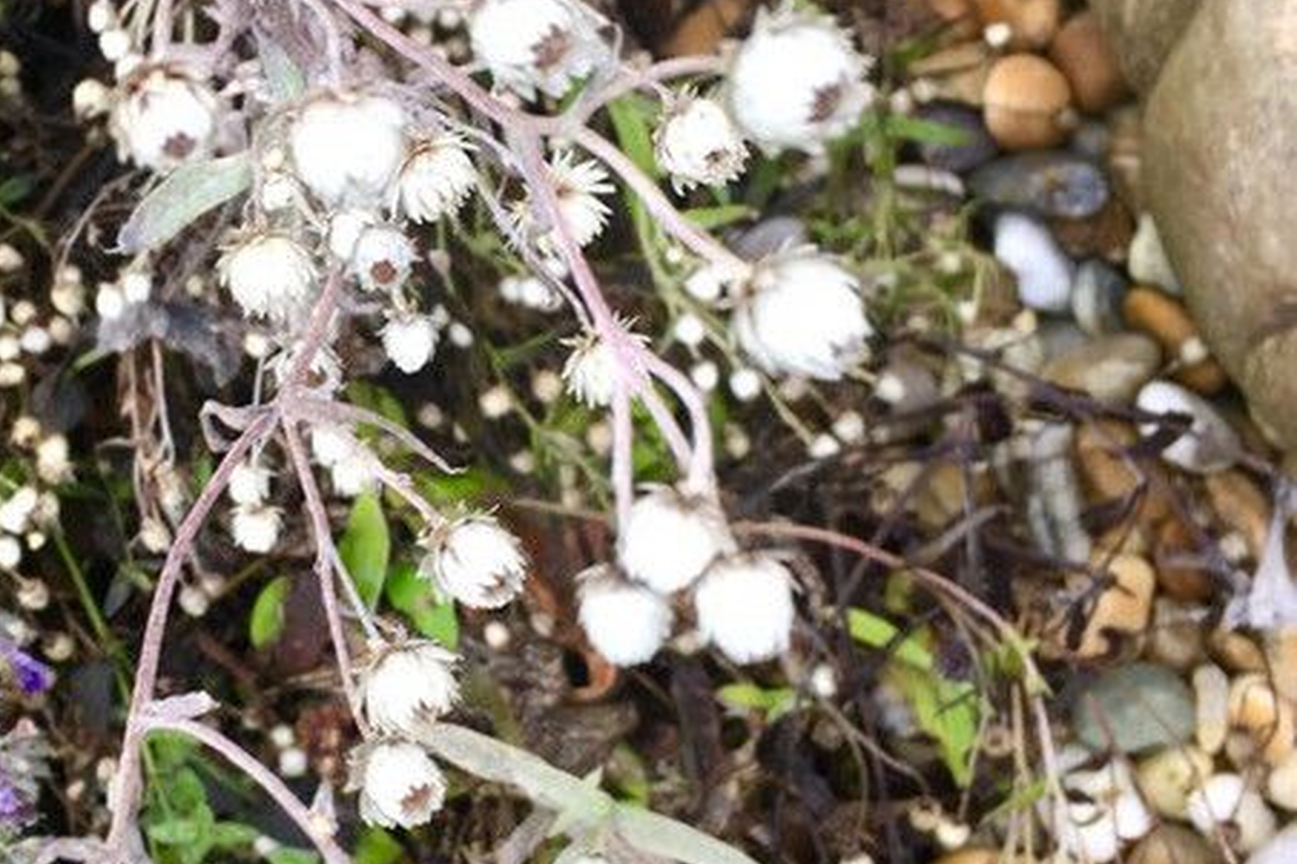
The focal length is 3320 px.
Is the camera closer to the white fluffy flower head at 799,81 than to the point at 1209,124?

Yes

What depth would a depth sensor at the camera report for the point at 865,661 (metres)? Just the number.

0.533

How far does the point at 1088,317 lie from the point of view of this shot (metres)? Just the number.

0.578

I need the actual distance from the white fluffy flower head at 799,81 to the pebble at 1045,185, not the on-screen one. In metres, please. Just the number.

0.233

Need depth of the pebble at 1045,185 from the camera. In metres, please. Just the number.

0.577

